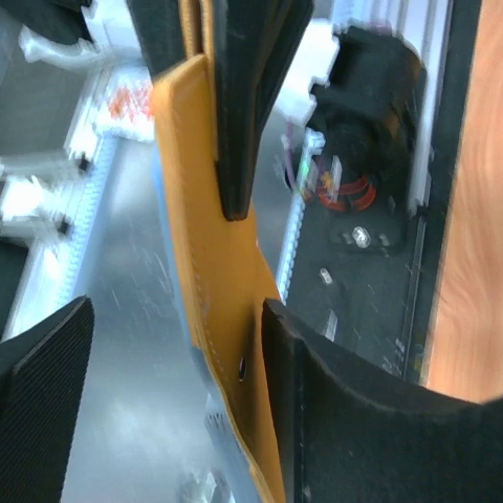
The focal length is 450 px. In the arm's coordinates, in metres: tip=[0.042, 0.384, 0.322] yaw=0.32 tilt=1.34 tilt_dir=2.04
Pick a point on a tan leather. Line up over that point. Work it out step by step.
Tan leather: at (226, 280)
Where the gripper would land: (384, 398)
Offset right in the image ≈ 0.025 m, after correcting for the viewing angle (in raw pixels, the point is left of the landing spot)
Offset up in the image ≈ 0.001 m
Image right, in the arm's axes = (cos(yaw), sin(yaw)) = (cos(0.32), sin(0.32)) = (0.949, 0.315)
Image up, in the arm's axes = (-sin(yaw), cos(yaw)) = (-0.315, 0.949)
Move = offset right · image right + offset up · image up = 0.025 · (0.949, 0.315) + 0.001 · (-0.315, 0.949) = (0.023, 0.009) m
Target = tip + move = (0.042, 0.384) + (0.023, 0.009) = (0.065, 0.393) m
Length of the move = √(0.023² + 0.009²) = 0.025 m
Lined up to begin with (within 0.02 m)? 0.025 ≥ 0.02, so no
